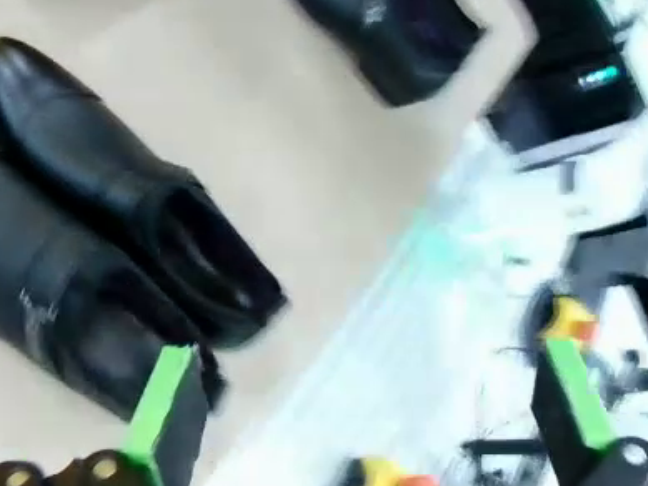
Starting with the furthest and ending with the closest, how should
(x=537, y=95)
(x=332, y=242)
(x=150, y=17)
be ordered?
(x=537, y=95), (x=332, y=242), (x=150, y=17)

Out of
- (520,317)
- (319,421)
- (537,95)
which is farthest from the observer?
(537,95)

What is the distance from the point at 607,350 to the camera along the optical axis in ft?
3.508

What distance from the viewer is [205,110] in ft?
1.605

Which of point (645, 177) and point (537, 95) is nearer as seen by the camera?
point (645, 177)

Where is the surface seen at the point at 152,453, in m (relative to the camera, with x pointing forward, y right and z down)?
(0.108, -0.033, 0.040)

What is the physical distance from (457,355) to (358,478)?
0.266 m

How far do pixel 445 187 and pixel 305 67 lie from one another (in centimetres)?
40.7

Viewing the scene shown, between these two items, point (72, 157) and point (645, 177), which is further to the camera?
point (645, 177)

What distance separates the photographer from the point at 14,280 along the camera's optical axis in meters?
0.305

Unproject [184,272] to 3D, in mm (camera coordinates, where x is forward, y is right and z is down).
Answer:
(362, -85, 18)

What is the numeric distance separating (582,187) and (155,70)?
0.610m

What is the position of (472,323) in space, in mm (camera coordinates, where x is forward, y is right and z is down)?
(898, 224, 125)

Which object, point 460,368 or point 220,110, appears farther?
point 460,368

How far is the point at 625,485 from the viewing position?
0.280ft

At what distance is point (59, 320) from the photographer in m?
0.301

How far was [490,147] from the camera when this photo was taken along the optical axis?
100.8 centimetres

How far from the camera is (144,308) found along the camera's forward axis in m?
0.345

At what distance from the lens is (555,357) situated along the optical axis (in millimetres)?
129

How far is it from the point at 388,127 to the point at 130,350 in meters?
0.395

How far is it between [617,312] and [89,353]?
1.118 metres

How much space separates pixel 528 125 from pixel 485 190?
145.4cm

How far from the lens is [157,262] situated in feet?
1.135
